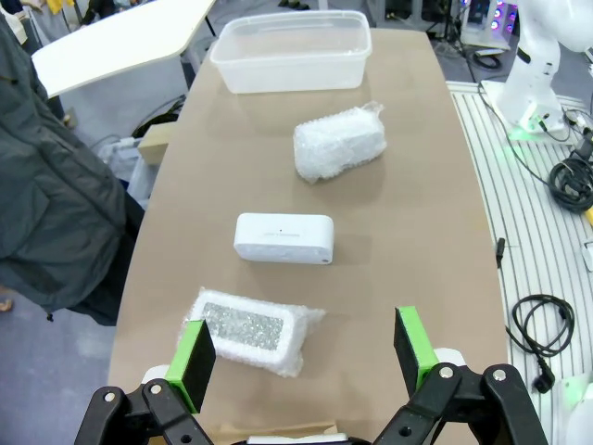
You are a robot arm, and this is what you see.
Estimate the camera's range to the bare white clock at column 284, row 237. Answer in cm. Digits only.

44.1

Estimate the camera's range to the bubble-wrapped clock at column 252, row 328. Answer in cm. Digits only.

40.2

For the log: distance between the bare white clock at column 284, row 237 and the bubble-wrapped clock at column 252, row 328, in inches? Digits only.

4.9

